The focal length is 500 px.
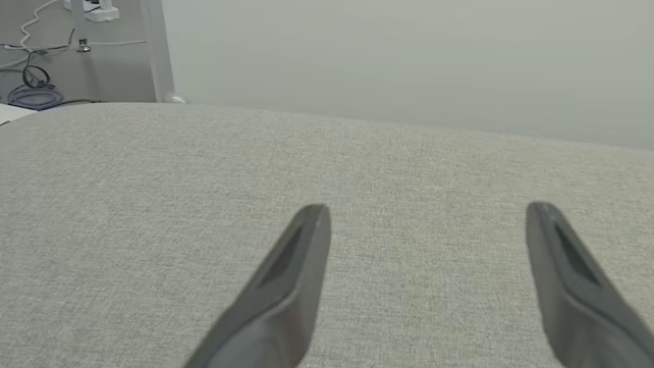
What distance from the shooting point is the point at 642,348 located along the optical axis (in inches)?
2.54

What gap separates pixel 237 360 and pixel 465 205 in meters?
0.277

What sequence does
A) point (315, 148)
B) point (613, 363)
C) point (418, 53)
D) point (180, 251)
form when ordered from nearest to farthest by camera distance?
point (613, 363) → point (180, 251) → point (315, 148) → point (418, 53)

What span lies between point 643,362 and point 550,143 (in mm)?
406

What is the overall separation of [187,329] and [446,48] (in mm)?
505

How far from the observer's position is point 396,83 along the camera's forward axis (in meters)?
0.672

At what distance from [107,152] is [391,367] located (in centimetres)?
27.5

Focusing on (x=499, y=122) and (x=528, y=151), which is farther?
(x=499, y=122)

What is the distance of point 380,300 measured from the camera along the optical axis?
26.0 cm

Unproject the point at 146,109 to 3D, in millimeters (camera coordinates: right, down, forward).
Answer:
(-160, -67, 474)

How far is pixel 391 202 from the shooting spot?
330 mm

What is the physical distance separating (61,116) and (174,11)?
0.278 m

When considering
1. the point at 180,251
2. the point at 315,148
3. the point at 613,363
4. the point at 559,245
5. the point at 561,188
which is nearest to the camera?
the point at 613,363

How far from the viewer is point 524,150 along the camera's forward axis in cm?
41.3

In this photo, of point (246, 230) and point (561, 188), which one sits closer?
point (246, 230)

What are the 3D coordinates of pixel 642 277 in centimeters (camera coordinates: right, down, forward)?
(18.5, 5.5, 26.8)

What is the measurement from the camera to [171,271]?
0.921 feet

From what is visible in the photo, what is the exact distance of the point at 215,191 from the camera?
345mm

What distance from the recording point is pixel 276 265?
0.091m

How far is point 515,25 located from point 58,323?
0.563 meters

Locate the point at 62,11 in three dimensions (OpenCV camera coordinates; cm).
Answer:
(-90.7, -59.8, 185.9)

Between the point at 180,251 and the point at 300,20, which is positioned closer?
the point at 180,251

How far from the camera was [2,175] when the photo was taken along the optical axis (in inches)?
14.72
